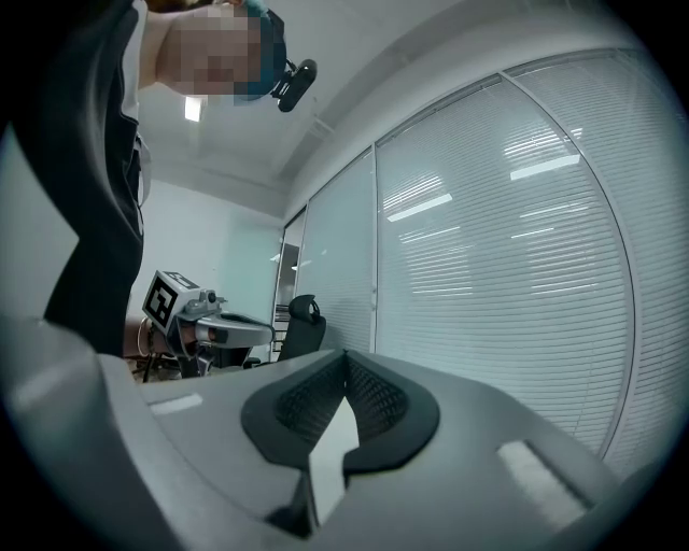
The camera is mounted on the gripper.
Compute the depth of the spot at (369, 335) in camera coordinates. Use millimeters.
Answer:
849 millimeters
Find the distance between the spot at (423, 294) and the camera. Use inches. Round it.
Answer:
27 inches
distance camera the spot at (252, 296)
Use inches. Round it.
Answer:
86 inches
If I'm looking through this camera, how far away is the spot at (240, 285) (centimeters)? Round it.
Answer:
210 centimeters
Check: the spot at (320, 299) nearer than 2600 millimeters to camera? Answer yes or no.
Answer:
Yes
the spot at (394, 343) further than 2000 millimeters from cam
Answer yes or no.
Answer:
No
